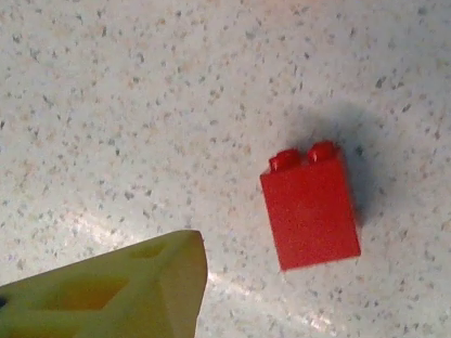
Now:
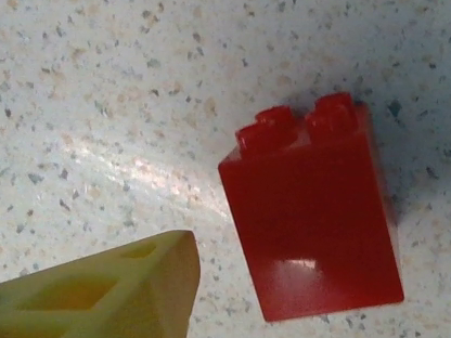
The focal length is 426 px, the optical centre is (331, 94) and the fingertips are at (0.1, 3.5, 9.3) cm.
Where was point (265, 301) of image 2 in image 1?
[282, 257]
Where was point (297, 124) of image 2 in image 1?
[301, 157]
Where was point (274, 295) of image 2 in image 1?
[287, 254]
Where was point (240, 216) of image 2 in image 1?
[270, 205]
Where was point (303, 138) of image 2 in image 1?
[306, 163]
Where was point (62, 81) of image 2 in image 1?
[156, 132]
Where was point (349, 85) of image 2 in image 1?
[332, 136]
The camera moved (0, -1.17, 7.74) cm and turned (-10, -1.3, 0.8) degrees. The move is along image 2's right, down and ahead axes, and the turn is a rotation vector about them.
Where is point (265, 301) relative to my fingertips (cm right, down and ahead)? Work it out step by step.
In image 1: (282, 257)
Lens distortion: small
With the camera's turn undone = (282, 257) rotated by (10, 1.3, -0.8) degrees = (296, 177)
Parallax in y = 177 - 301 = -124 px
Pixels from centre = 177 - 94 = 83 px
Depth = (focal length · move down - pixels from centre · move ahead) / parallax = (426 · (-1.17) - 83 · 7.74) / (-124) = (-498.42 - 642.42) / (-124) = -1140.84 / (-124) = 9.2 cm
Right of the camera = (x - centre x) · depth / focal length = (265 - 331) · 9.2 / 426 = -1.4 cm
Down from the camera = (y - centre y) · depth / focal length = (301 - 94) · 9.2 / 426 = 4.5 cm
Offset = (right, down, depth) - fingertips = (-1.4, 4.5, 9.2) - (0.1, 3.5, 9.3) = (-1.5, 1.0, -0.1) cm
If I closed now, would that point be between the fingertips? yes
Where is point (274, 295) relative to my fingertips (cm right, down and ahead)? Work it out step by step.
In image 1: (287, 254)
Lens distortion: small
With the camera's turn undone = (287, 254) rotated by (10, 1.3, -0.8) degrees = (300, 174)
Parallax in y = 174 - 295 = -121 px
Pixels from centre = 174 - 94 = 80 px
Depth = (focal length · move down - pixels from centre · move ahead) / parallax = (426 · (-1.17) - 80 · 7.74) / (-121) = (-498.42 - 619.2) / (-121) = -1117.62 / (-121) = 9.2 cm
Right of the camera = (x - centre x) · depth / focal length = (274 - 331) · 9.2 / 426 = -1.2 cm
Down from the camera = (y - centre y) · depth / focal length = (295 - 94) · 9.2 / 426 = 4.3 cm
Offset = (right, down, depth) - fingertips = (-1.2, 4.3, 9.2) - (0.1, 3.5, 9.3) = (-1.3, 0.8, -0.1) cm
If I closed now, would that point be between the fingertips? yes
